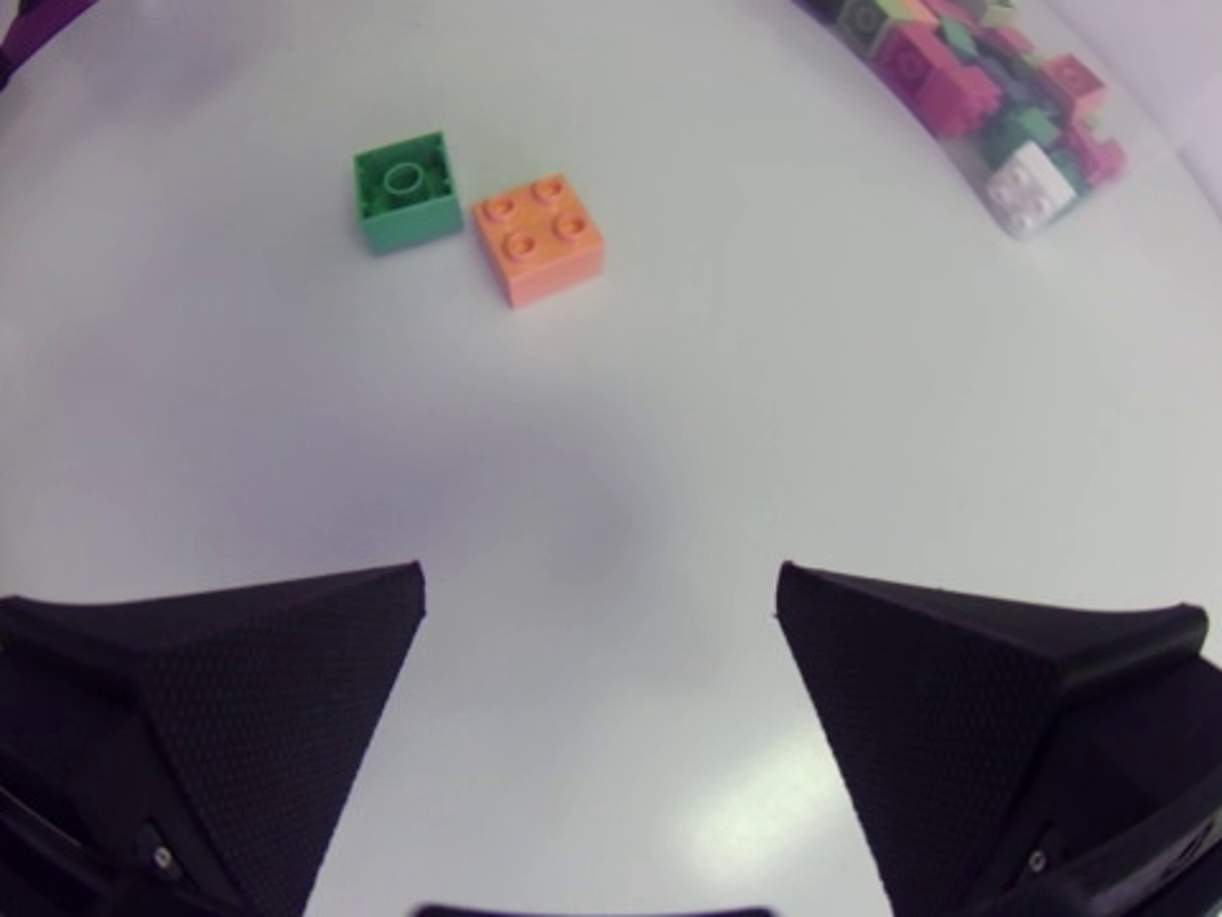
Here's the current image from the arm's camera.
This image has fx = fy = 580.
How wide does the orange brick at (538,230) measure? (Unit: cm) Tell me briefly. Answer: The orange brick at (538,230) has a width of 3.3 cm.
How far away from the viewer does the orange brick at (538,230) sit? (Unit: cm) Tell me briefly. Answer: The camera sees the orange brick at (538,230) at a depth of 16.7 cm.
